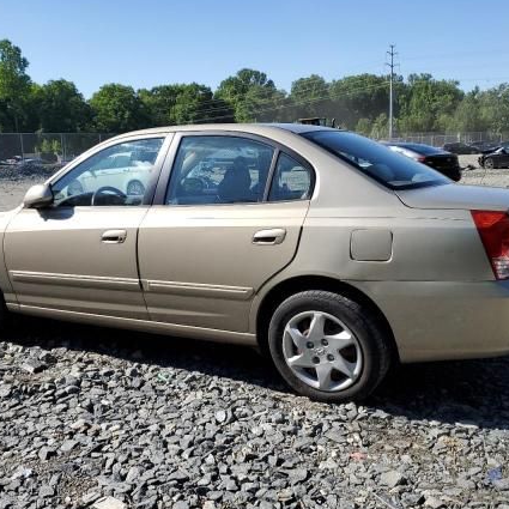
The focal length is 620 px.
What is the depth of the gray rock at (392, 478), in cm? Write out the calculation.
Edges: (379, 479), (405, 479)
True span ≈ 12.2 cm
Apparent span = 405 - 379 = 26 px
Distance from the camera = focal length · true span / apparent span = 620 · 12.2 / 26 = 290.9 cm
